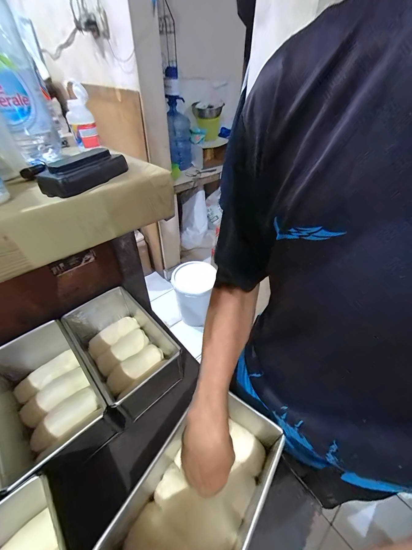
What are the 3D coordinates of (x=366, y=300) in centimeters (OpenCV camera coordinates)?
(16.7, 2.7, 23.1)

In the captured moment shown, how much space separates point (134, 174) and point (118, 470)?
1.710 ft

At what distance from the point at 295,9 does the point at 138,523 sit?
1056 millimetres

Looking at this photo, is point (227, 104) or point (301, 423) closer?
point (301, 423)

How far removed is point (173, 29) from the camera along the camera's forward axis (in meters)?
1.11

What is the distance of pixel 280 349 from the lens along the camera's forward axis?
1.139 ft

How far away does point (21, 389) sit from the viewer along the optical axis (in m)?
0.48

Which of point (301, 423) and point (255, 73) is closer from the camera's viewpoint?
point (301, 423)

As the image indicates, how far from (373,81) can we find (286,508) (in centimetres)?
58.3

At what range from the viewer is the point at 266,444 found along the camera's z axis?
412 mm

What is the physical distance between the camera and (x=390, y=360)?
0.22 metres

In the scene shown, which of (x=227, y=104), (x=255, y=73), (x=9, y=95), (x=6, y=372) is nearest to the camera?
(x=9, y=95)

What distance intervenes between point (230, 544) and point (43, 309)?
1.715 ft

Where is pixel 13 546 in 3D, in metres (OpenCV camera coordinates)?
(-0.286, 0.403, 0.329)

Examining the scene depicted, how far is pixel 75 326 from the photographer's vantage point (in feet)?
1.77

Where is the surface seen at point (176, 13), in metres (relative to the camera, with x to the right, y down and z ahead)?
(-0.148, -1.292, 1.094)

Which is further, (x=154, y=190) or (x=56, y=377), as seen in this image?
(x=56, y=377)

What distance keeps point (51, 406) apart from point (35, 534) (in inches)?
7.27

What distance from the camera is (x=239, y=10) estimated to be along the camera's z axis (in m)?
0.60

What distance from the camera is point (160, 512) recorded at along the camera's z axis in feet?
1.19

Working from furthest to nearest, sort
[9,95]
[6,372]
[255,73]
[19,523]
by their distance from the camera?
[255,73] → [6,372] → [19,523] → [9,95]

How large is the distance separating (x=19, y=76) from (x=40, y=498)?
0.63 meters

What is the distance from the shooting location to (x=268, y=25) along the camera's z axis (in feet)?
1.80
